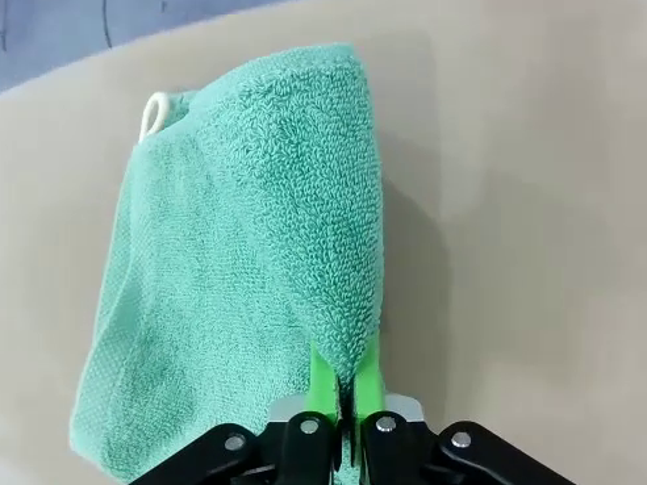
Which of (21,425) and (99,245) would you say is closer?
(99,245)

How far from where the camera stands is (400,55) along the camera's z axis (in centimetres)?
21.1

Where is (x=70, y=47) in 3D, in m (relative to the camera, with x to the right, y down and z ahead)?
(-0.944, -0.715, 1.484)

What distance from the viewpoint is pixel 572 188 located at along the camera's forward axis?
0.605 feet

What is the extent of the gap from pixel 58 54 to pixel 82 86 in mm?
1606

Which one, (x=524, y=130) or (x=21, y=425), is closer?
(x=524, y=130)

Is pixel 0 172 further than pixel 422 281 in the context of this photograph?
Yes

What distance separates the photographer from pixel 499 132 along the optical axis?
195mm

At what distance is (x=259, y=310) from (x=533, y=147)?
5.27 inches

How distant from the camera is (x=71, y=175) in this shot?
0.274 metres

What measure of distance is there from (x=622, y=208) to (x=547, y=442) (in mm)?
108

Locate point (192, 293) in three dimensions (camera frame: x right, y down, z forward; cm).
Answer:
(-4.9, 1.9, 17.1)

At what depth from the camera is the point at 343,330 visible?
0.123 meters

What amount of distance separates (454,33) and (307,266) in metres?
0.147

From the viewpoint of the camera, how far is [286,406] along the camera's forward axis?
113mm

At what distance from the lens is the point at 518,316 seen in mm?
190

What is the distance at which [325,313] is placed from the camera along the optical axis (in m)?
0.123
